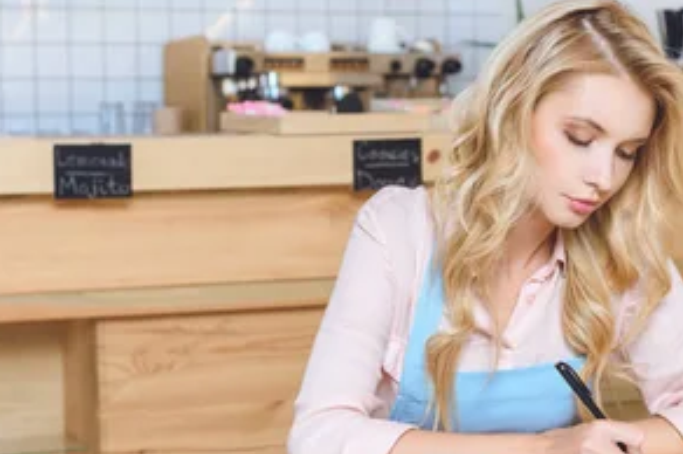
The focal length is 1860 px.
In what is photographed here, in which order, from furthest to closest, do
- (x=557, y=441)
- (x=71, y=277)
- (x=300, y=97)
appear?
1. (x=300, y=97)
2. (x=71, y=277)
3. (x=557, y=441)

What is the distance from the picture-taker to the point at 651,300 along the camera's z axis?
2.41m

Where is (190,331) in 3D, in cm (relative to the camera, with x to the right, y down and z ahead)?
(-30, 21, 373)

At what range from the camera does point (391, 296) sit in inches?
93.2

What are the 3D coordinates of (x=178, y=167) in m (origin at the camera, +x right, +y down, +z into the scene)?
(-0.32, -0.12, 3.70)

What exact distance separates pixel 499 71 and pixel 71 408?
1733 mm

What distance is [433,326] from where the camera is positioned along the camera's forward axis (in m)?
2.38

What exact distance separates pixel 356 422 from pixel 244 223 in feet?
5.28

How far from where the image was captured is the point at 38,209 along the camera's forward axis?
3.62m

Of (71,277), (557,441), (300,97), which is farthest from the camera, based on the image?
(300,97)

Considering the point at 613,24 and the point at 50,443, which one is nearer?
the point at 613,24

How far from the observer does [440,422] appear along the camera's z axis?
2385mm

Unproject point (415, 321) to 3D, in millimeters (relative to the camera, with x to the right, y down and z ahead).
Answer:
(94, 121, 2383)

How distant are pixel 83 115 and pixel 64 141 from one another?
2250 mm

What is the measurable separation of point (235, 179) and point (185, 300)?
0.86 feet

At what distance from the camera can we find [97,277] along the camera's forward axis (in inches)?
144

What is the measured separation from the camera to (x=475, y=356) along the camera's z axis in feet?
7.87

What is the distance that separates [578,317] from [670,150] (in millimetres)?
245

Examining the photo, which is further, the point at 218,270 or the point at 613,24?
the point at 218,270

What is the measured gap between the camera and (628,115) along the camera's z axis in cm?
229

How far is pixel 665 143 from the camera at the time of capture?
2385 mm

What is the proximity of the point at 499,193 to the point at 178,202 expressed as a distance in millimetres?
1464

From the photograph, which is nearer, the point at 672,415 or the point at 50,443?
the point at 672,415
